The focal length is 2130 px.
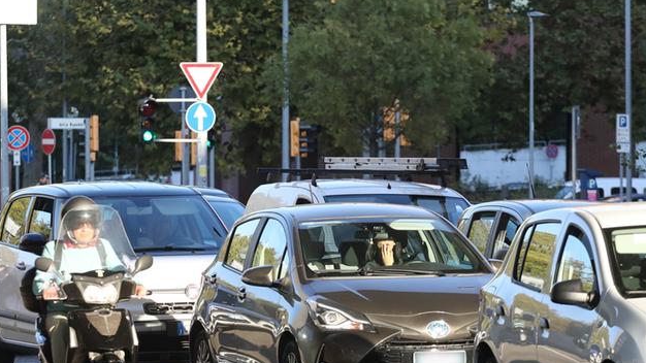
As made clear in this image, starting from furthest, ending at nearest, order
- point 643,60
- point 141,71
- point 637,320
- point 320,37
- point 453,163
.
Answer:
point 643,60 > point 141,71 > point 320,37 > point 453,163 > point 637,320

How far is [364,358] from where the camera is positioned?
46.0 feet

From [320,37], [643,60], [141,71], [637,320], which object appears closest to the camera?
[637,320]

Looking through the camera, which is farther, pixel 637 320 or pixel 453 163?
pixel 453 163

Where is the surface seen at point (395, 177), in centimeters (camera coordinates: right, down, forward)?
(109, -5, 3178)

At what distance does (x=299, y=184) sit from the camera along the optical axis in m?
22.5

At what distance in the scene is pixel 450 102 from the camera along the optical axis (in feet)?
143

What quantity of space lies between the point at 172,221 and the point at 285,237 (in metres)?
3.76

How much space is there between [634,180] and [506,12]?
6334 millimetres

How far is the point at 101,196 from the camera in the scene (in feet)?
61.3

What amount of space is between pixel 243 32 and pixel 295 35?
7009 millimetres

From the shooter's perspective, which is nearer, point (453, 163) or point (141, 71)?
point (453, 163)

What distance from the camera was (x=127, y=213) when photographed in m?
18.7

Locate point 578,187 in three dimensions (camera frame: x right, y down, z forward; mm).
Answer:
(7860, 175, 65631)

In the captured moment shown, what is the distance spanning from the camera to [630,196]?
1877 inches

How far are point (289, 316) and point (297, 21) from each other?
39378 millimetres

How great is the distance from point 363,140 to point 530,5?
23.7m

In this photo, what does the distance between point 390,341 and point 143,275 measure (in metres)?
4.08

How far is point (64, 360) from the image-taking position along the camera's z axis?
12.6 metres

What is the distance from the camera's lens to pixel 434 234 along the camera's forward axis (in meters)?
15.6

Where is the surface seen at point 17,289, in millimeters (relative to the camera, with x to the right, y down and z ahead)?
(-2710, 955, 18768)

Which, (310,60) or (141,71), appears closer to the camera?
(310,60)

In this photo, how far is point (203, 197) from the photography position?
1951 centimetres
